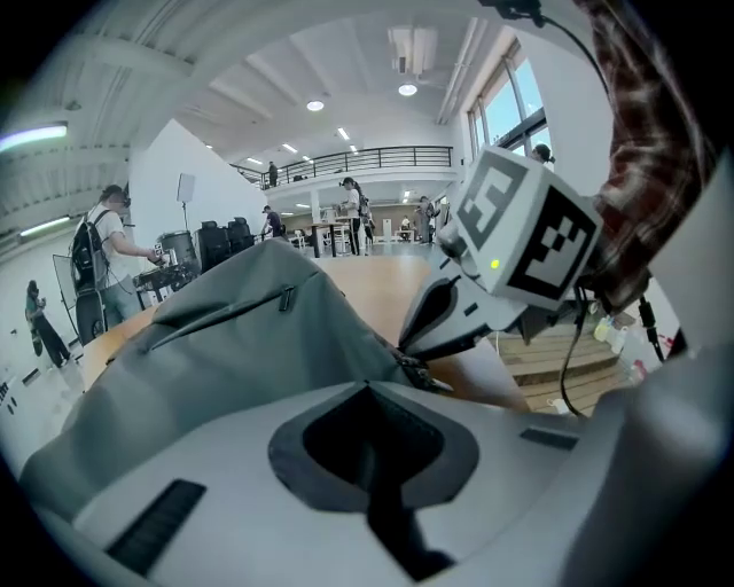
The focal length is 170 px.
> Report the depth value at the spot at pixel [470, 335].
The estimated depth of the spot at pixel [470, 335] from the camera is 12.5 cm.
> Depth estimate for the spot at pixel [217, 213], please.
The camera is separated from the spot at pixel [217, 213] by 296.2 cm.
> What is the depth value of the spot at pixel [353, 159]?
Seen from the camera, the spot at pixel [353, 159] lies at a depth of 525.2 cm.
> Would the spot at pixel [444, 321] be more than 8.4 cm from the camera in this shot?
yes
